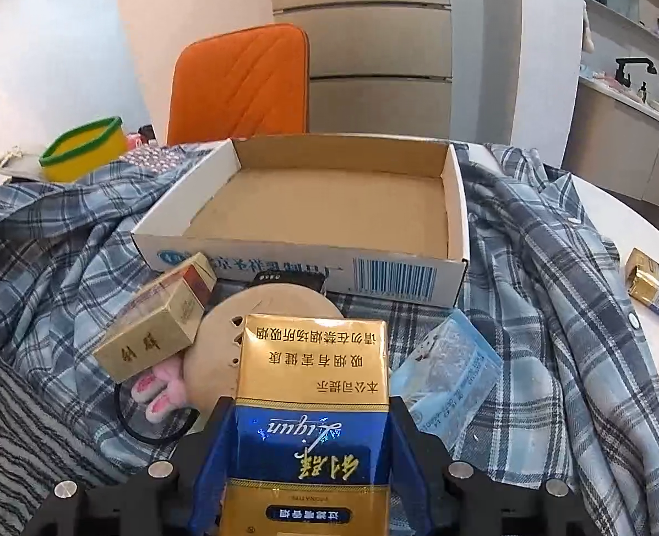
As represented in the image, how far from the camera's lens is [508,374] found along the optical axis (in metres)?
0.165

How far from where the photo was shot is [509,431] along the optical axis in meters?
0.141

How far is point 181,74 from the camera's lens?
1.851ft

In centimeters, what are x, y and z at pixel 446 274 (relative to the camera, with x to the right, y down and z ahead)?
(6.7, 0.2, 18.6)

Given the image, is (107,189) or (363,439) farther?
(107,189)

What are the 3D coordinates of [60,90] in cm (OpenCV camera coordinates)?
(-212.9, -158.8, 182.8)

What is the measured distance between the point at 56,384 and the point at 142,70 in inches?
72.61

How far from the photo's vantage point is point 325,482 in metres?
0.088

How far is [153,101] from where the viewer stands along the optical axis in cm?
150.3

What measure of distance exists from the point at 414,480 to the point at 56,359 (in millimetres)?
257

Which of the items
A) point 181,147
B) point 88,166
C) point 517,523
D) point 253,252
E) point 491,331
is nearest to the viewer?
point 517,523

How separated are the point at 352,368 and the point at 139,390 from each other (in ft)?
0.399

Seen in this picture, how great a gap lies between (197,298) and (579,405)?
0.219 m

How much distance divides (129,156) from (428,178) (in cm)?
40.5

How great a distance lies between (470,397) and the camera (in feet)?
0.446

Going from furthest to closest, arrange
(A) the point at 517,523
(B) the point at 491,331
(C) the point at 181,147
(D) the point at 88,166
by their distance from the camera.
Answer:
1. (C) the point at 181,147
2. (D) the point at 88,166
3. (B) the point at 491,331
4. (A) the point at 517,523

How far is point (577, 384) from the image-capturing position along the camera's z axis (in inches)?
5.70

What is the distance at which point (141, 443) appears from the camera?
0.147 metres

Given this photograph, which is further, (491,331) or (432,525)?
(491,331)

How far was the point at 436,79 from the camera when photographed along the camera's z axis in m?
0.895

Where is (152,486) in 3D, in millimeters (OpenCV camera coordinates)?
(-41, 50, 58)

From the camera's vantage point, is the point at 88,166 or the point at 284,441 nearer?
the point at 284,441

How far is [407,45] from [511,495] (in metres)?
1.077
